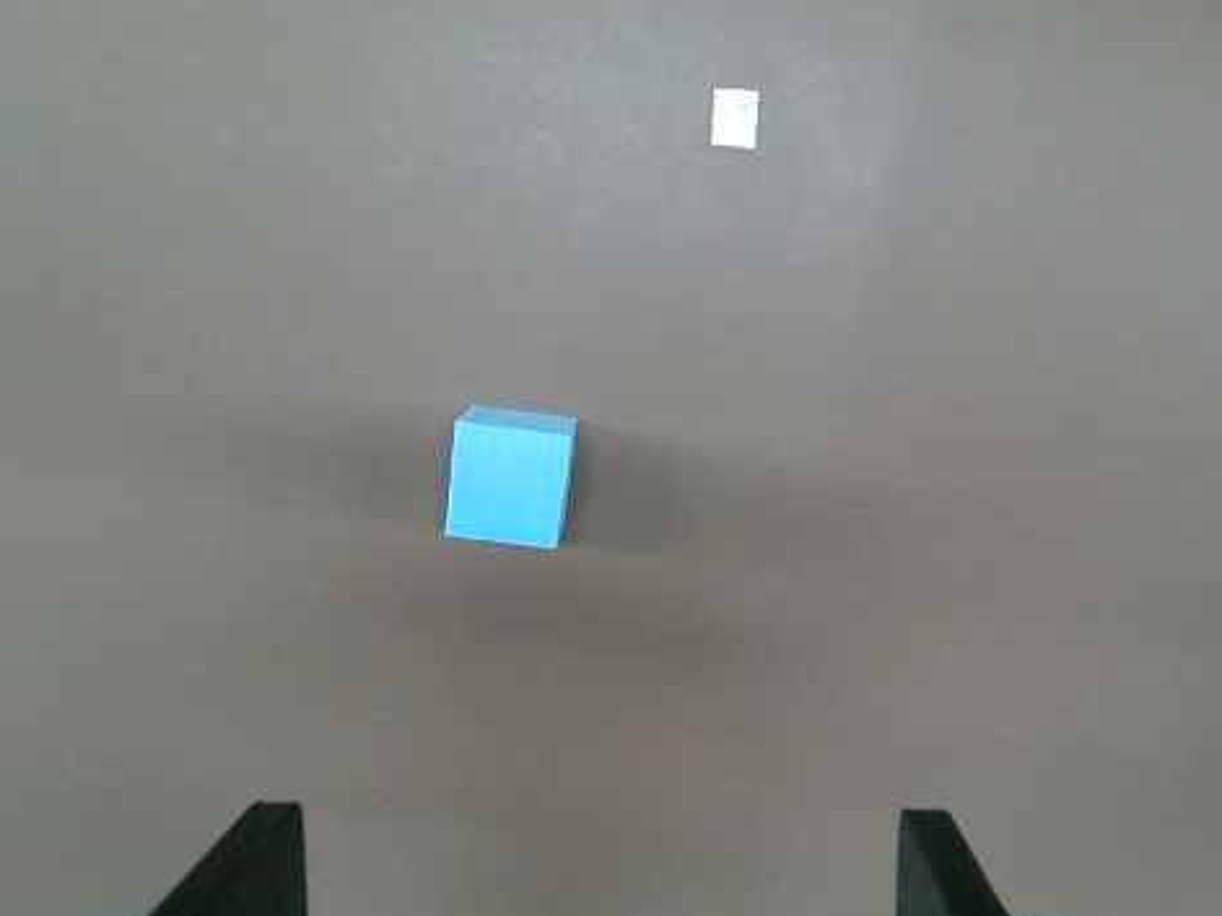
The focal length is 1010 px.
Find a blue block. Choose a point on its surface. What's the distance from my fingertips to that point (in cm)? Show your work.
Where the fingertips would meet: pixel (606, 827), depth: about 16.4 cm
Blue block: pixel (515, 455), depth: about 51.6 cm
Forward = object depth - fingertip depth = 51.6 - 16.4 = 35.2 cm
Right of the fingertips: about -6.9 cm
Down from the fingertips: about -5.8 cm
Distance = sqrt(forward^2 + right^2 + down^2) = sqrt(35.2^2 + (-6.9)^2 + (-5.8)^2) = 36.3 cm
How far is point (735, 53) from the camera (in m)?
0.533
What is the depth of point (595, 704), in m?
0.609
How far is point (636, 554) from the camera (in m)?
0.590
